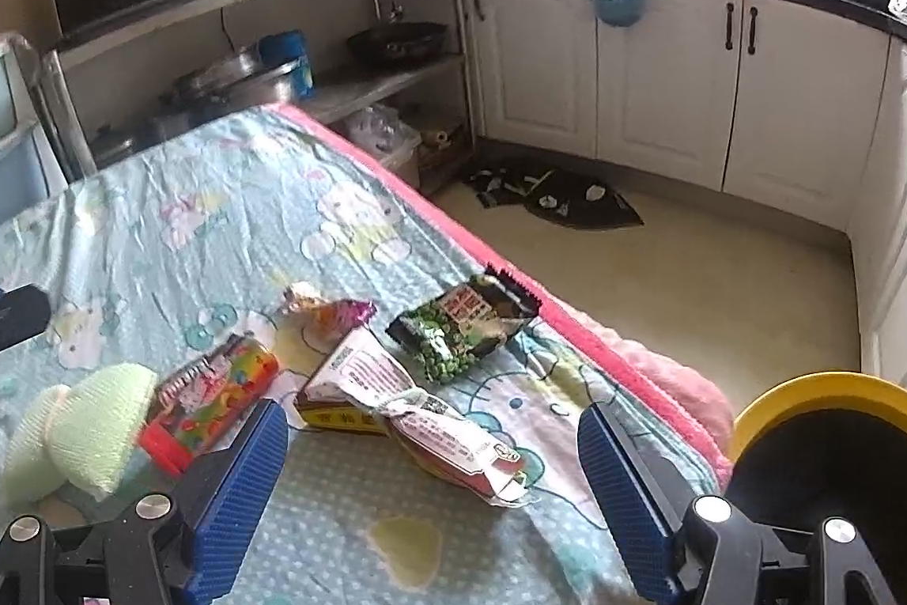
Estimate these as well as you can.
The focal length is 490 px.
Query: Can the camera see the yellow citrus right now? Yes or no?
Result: No.
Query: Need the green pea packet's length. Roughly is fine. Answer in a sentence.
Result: The physical length of the green pea packet comes to roughly 7 centimetres.
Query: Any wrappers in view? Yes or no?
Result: Yes.
